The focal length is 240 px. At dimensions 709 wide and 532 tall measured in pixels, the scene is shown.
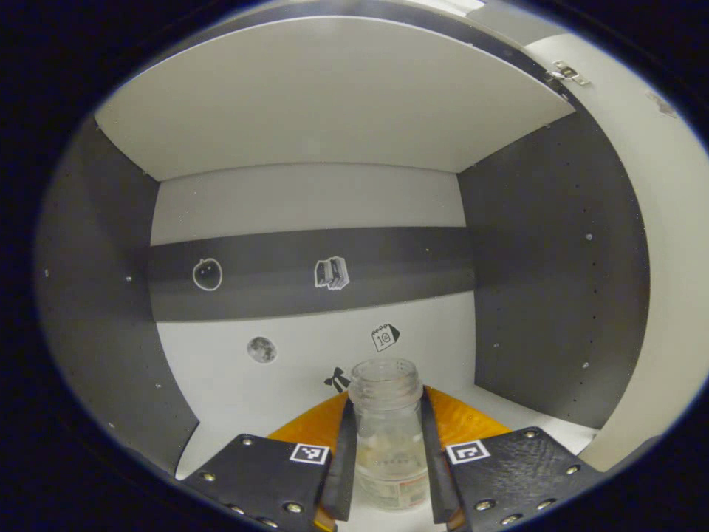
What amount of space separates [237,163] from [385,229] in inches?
9.72

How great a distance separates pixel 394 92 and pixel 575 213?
23.8cm

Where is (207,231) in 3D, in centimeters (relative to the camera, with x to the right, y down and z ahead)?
(-20.6, -5.4, 28.2)

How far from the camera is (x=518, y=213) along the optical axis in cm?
25.4

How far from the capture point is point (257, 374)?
0.281 metres

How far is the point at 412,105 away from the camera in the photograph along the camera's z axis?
0.188 meters

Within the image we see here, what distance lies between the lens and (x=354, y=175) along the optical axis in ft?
1.094

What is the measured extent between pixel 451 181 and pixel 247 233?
1.135 feet

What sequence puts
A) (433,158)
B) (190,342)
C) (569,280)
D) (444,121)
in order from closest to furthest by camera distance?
(569,280) → (444,121) → (190,342) → (433,158)

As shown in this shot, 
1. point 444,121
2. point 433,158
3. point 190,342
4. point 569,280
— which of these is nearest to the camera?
point 569,280

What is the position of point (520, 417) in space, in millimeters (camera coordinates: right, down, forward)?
(238, 259, 214)

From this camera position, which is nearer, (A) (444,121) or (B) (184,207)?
(A) (444,121)

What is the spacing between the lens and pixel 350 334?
313 mm

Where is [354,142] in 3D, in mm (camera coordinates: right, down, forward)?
(-4, -182, 269)

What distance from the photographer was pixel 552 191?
0.191 m

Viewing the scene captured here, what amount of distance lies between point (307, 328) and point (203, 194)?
267mm

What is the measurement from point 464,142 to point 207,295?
1.390ft

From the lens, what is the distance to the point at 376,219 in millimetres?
335

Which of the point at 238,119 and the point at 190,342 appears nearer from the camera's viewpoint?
the point at 238,119

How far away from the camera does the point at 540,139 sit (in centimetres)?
18.1

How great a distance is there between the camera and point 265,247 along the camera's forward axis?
0.980 feet

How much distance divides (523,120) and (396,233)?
10.26 inches

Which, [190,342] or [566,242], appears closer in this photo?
[566,242]
